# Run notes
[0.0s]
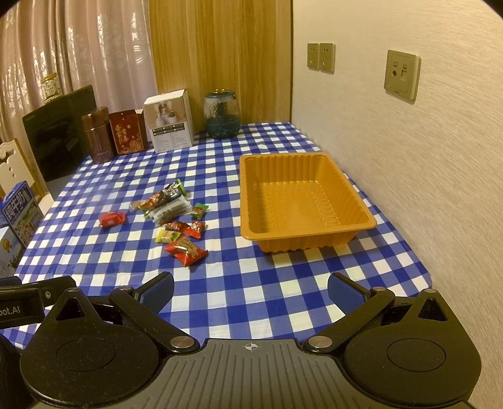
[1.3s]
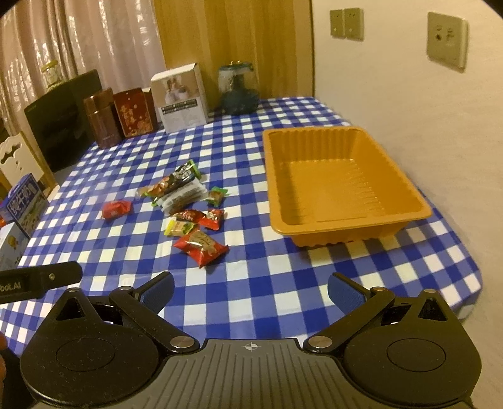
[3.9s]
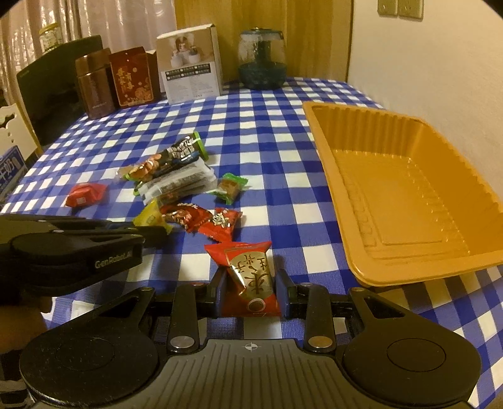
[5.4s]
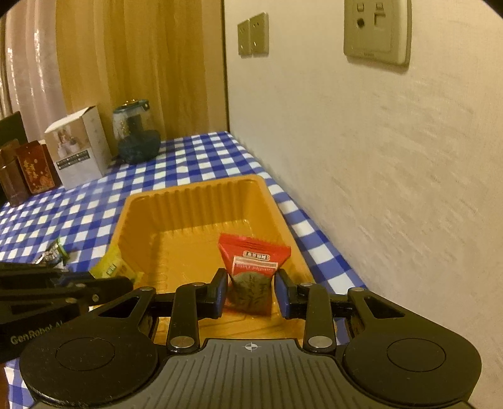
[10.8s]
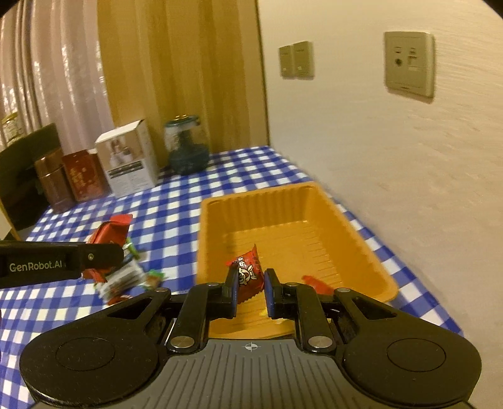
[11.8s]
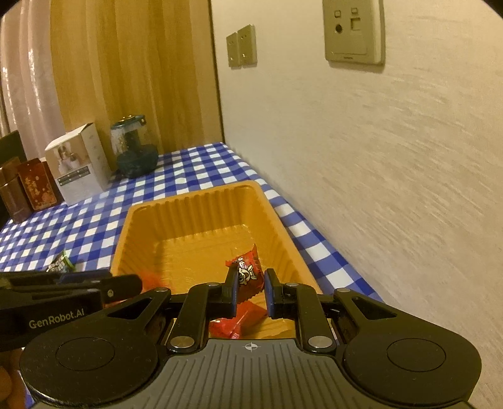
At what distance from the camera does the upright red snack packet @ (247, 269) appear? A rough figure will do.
0.14 metres

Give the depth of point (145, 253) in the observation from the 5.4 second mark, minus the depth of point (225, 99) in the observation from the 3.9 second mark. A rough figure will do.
-0.18 metres

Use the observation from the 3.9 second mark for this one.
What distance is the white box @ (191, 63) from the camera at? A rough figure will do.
0.44 metres

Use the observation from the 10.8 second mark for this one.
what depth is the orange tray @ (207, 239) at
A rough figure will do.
0.33 metres

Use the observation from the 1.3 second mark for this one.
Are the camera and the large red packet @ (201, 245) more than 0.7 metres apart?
No

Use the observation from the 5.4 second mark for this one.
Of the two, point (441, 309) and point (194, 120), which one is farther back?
Point (194, 120)

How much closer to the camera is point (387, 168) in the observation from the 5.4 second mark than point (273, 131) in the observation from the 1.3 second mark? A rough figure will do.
0.23 metres

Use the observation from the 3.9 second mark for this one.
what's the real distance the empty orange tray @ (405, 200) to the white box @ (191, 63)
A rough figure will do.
0.50 metres

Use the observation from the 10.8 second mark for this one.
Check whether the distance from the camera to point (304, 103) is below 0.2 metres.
No

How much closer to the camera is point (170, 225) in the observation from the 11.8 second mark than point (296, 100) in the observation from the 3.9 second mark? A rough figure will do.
0.10 metres

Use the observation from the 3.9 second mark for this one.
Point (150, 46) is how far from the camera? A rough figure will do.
1.09 metres

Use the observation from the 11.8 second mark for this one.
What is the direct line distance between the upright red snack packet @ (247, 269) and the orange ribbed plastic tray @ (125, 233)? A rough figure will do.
0.23 metres

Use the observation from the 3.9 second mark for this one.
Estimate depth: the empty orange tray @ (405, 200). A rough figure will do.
0.24 metres

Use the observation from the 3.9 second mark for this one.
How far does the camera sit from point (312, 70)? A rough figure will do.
0.60 metres

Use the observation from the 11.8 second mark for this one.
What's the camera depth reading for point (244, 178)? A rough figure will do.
0.52 metres

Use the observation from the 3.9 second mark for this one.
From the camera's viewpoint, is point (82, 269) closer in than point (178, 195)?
Yes

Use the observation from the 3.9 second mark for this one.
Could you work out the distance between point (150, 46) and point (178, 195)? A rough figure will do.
1.45 metres

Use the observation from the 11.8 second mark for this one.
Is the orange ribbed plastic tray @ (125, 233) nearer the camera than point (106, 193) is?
Yes

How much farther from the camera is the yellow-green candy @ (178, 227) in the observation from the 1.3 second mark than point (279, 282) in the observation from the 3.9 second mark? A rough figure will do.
0.23 metres

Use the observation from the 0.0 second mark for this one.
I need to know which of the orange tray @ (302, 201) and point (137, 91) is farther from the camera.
Point (137, 91)

